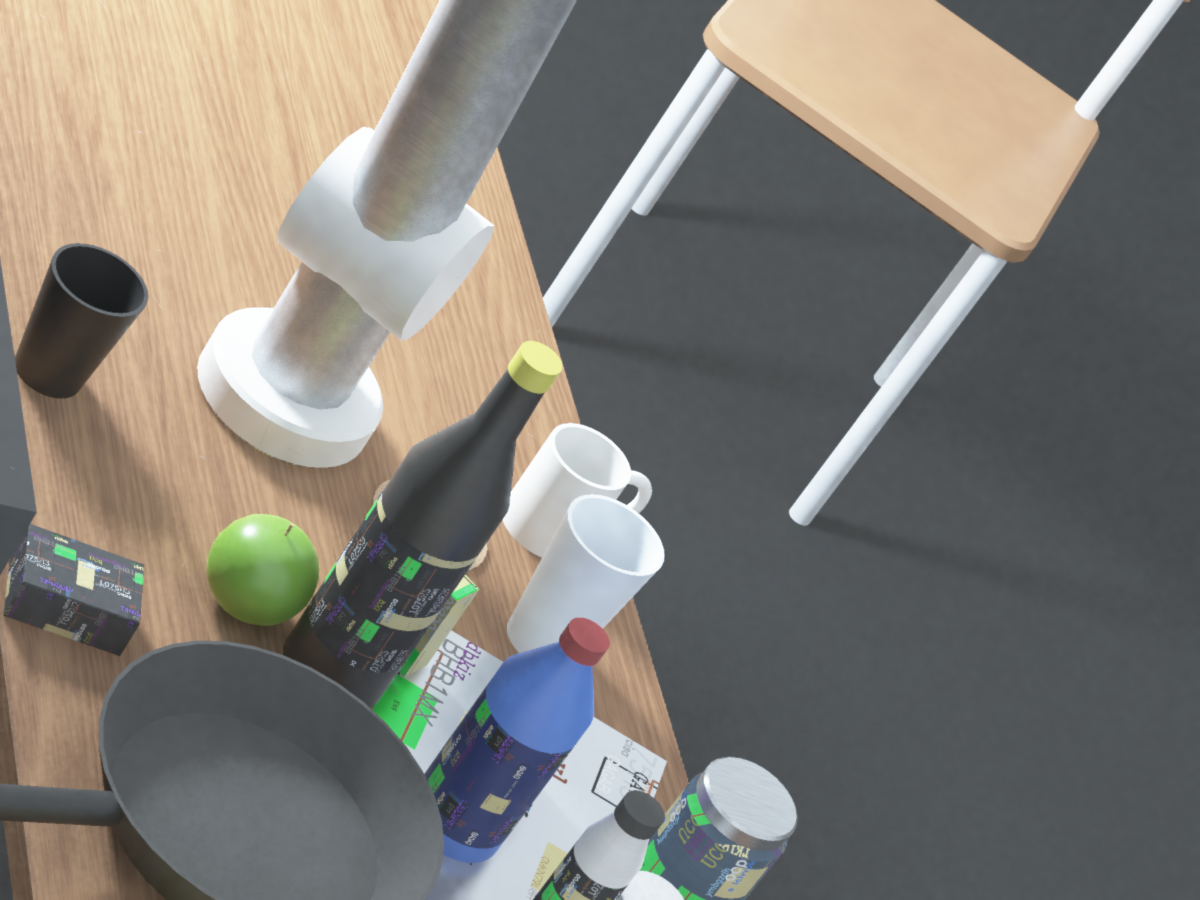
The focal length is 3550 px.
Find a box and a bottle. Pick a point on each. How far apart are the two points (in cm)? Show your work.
Box: at (74, 590), depth ≈ 229.0 cm
Bottle: at (607, 852), depth ≈ 225.7 cm
Gap in the image plane ≈ 38.2 cm
Depth gap = 229.0 - 225.7 = 3.3 cm
Distance = √(gap in the image plane² + depth gap²) = √(38.2² + 3.3²) = 38.3 cm
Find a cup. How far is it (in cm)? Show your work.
Position in the image: (586, 571)
Edges: (540, 561), (623, 605)
Apparent size = √((623 - 540)² + (605 - 561)²) = 94 px
Actual size ≈ 6.6 cm
Depth = focal length × actual size / apparent size = 3550 × 6.6 / 94 = 249.3 cm
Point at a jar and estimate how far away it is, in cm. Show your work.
Position in the image: (722, 832)
Edges: (676, 799), (767, 869)
Apparent size = √((767 - 676)² + (869 - 799)²) = 115 px
Actual size ≈ 7.6 cm
Depth = focal length × actual size / apparent size = 3550 × 7.6 / 115 = 234.6 cm
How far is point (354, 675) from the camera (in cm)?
237.0
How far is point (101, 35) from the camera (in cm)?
283.5
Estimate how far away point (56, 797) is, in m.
2.118
